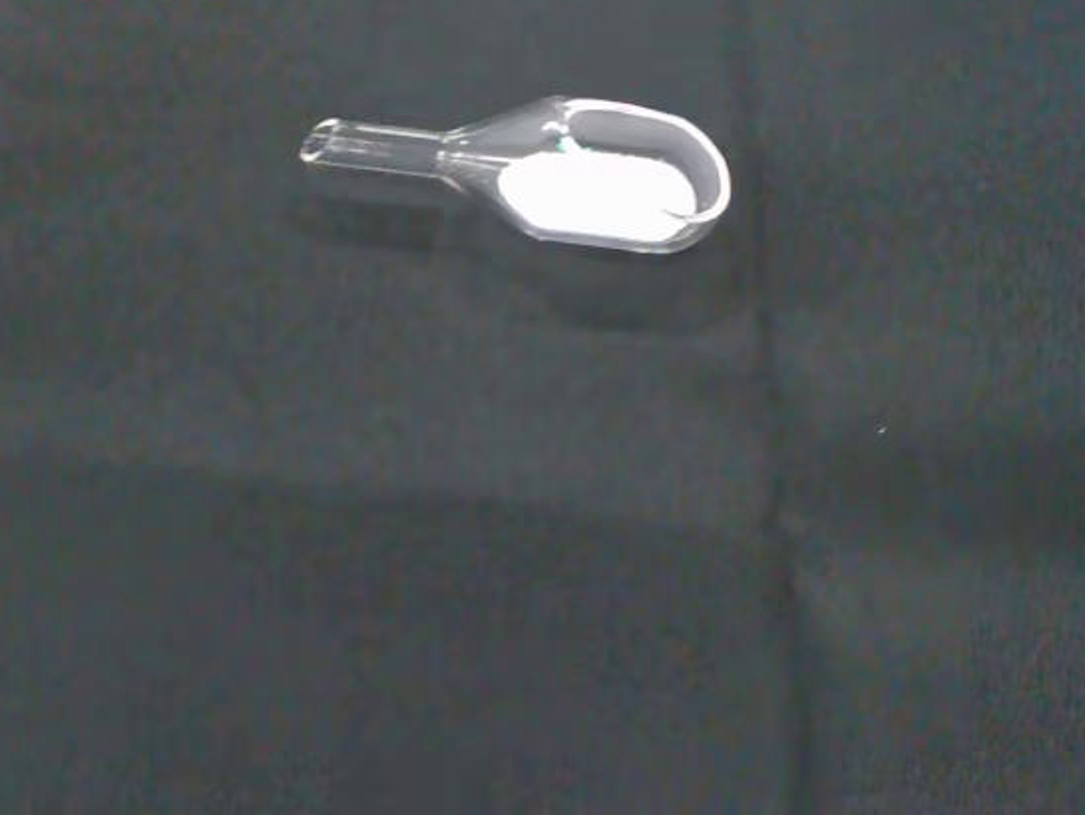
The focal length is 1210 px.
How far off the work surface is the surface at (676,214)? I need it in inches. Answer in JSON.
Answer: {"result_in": 0.7}
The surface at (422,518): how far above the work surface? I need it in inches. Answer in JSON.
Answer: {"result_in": 0.0}
